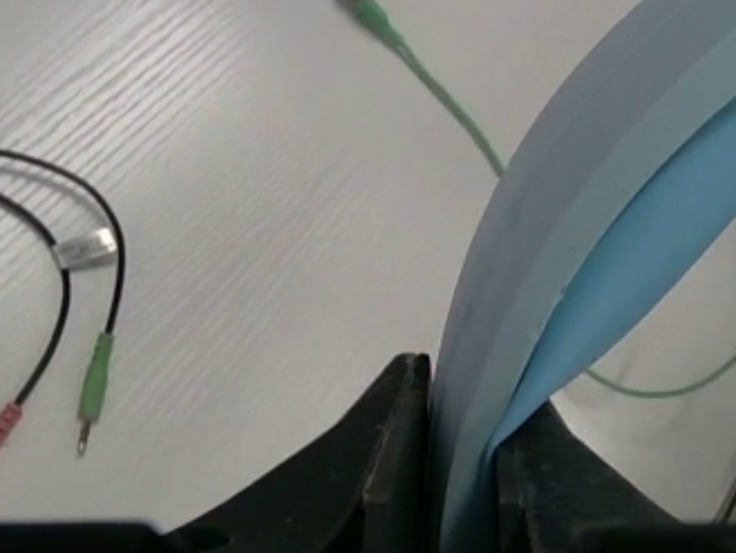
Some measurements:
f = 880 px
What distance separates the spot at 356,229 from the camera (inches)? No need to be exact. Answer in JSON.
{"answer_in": 17}

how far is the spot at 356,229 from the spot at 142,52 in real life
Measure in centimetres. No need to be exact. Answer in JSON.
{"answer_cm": 12}

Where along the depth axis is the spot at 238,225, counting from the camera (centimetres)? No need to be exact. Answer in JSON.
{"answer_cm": 41}

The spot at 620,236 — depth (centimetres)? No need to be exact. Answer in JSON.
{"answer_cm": 10}

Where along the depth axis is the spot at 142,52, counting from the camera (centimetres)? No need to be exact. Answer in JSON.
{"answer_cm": 41}

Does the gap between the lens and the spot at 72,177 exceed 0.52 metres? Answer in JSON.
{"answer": false}

